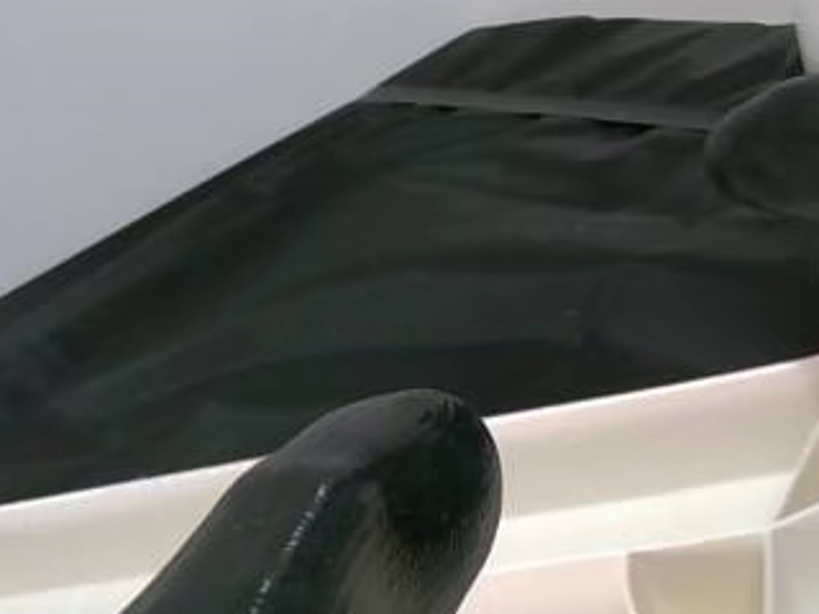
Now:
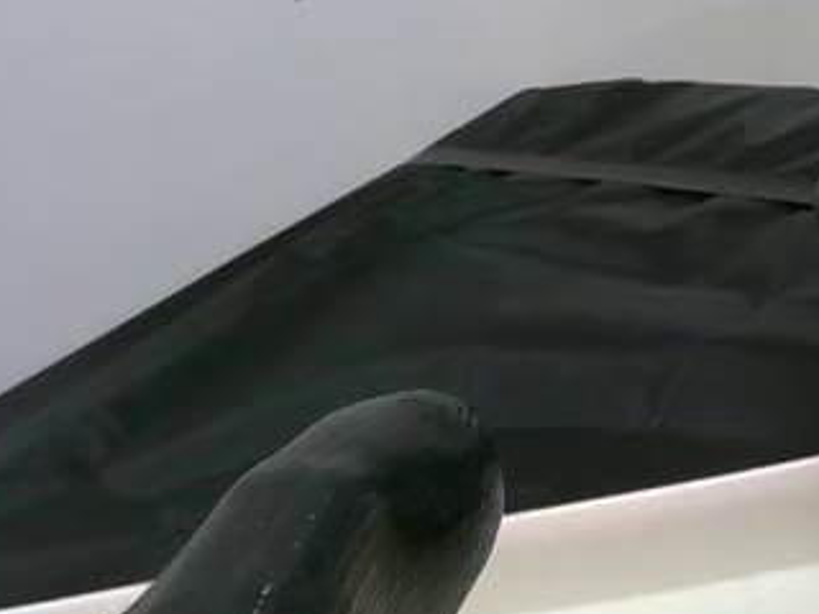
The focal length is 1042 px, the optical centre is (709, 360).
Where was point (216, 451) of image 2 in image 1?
[158, 379]
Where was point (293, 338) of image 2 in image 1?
[236, 271]
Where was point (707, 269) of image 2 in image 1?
[645, 198]
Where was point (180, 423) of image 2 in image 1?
[123, 353]
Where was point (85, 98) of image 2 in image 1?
[19, 29]
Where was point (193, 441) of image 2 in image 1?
[136, 370]
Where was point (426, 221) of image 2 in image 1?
[371, 155]
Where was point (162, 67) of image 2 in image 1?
out of view
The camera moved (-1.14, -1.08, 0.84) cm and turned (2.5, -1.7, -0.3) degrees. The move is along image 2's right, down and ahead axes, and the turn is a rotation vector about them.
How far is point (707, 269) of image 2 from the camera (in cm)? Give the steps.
Same point in image 1: (645, 198)
Lens distortion: small
Corrected for the turn = (645, 198) rotated by (-2.5, 1.7, 0.3) degrees = (677, 244)
Disparity in x = 677 - 707 = -30 px
Pixels from centre = 677 - 709 = -32 px
Depth = (focal length × move right - pixels from centre × move ahead) / disparity = (1042 × (-1.14) - (-32) × 0.84) / (-30) = (-1187.88 - (-26.88)) / (-30) = -1161 / (-30) = 38.7 cm
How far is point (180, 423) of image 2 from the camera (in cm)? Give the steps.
Same point in image 1: (123, 353)
Lens distortion: small
Corrected for the turn = (123, 353) rotated by (-2.5, 1.7, 0.3) degrees = (163, 395)
Disparity in y = 395 - 423 = -28 px
Pixels from centre = 395 - 360 = 35 px
Depth = (focal length × move down - pixels from centre × move ahead) / disparity = (1042 × (-1.08) - 35 × 0.84) / (-28) = (-1125.36 - 29.4) / (-28) = -1154.76 / (-28) = 41.2 cm
